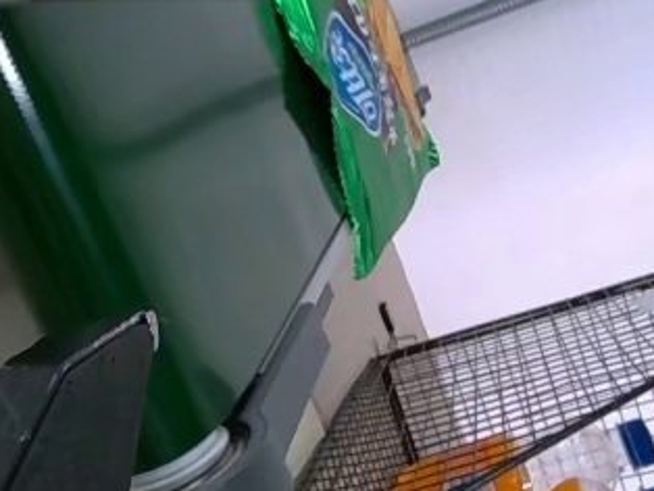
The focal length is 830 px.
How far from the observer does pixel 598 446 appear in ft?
1.564

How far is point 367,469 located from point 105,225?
310 mm

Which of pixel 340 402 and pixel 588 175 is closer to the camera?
pixel 340 402

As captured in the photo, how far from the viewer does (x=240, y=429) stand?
156 millimetres

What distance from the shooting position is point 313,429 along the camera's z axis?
1.327 ft

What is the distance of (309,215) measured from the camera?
256 millimetres

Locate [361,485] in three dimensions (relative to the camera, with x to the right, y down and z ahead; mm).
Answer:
(17, 121, 404)

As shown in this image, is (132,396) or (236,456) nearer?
(132,396)

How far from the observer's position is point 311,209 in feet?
0.852

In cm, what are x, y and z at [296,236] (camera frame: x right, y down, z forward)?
(-0.9, -0.2, 24.2)

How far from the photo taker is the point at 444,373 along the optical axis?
0.563 metres

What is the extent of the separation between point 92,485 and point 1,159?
0.244ft

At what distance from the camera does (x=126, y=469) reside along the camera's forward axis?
0.312ft

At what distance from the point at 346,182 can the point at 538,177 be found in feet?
1.841

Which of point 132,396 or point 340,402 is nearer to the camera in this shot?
point 132,396

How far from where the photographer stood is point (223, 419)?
15.5cm

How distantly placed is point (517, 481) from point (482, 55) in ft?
1.702
